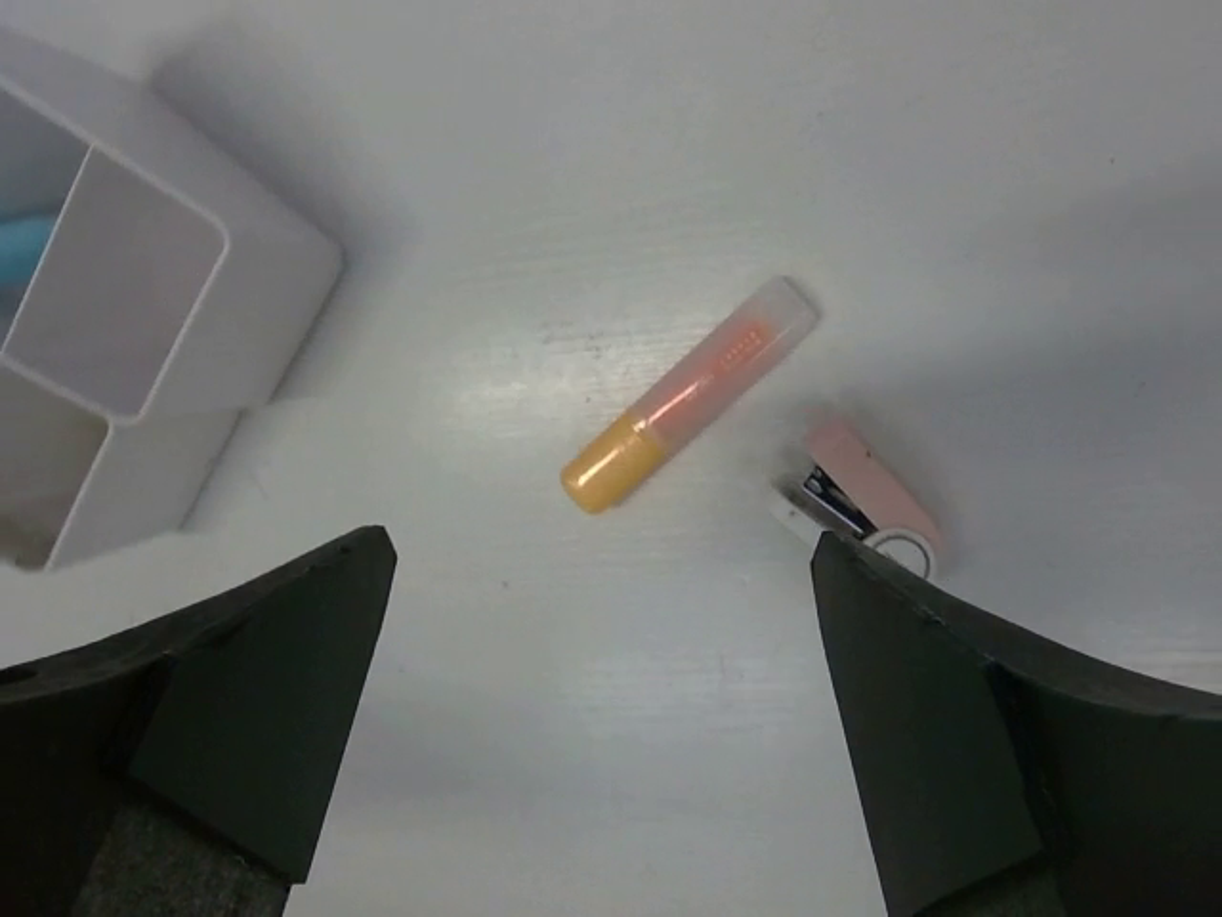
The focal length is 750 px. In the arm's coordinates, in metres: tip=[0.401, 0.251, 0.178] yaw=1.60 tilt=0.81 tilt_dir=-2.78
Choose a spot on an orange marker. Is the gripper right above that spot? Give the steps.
Orange marker: at (778, 316)
Where the gripper would land: (745, 456)
Offset right in the image ≈ 0.013 m
Offset up in the image ≈ 0.055 m
Image right, in the arm's axes = (cos(yaw), sin(yaw)) = (cos(1.60), sin(1.60)) = (-0.029, 1.000)
Image up, in the arm's axes = (-sin(yaw), cos(yaw)) = (-1.000, -0.029)
Move = offset right × image right + offset up × image up = 0.013 × (-0.029, 1.000) + 0.055 × (-1.000, -0.029) = (-0.055, 0.011) m
Goal = tip + move = (0.401, 0.251) + (-0.055, 0.011) = (0.346, 0.262) m
Distance to move = √((-0.055)² + 0.011²) = 0.056 m
Lined up (within 0.02 m)? 0.056 ≥ 0.02, so no
